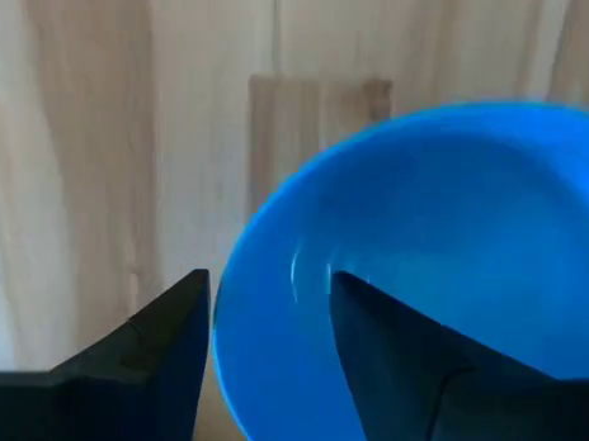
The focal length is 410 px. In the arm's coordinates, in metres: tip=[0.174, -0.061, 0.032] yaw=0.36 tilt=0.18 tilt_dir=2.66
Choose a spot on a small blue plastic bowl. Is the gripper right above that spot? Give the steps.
Small blue plastic bowl: at (472, 204)
Going straight down, the gripper lands at: (279, 276)
Error right in the picture ≈ 0.058 m
Error up in the picture ≈ 0.021 m
Picture right, in the arm's axes = (cos(yaw), sin(yaw)) = (cos(0.36), sin(0.36)) = (0.936, 0.352)
Picture up, in the arm's axes = (-sin(yaw), cos(yaw)) = (-0.352, 0.936)
Move = error right · picture right + error up · picture up = 0.058 · (0.936, 0.352) + 0.021 · (-0.352, 0.936) = (0.047, 0.040) m
New position = tip + move = (0.174, -0.061) + (0.047, 0.040) = (0.221, -0.021) m
Distance to move = √(0.047² + 0.040²) = 0.062 m
Lined up (within 0.02 m)? 0.062 ≥ 0.02, so no
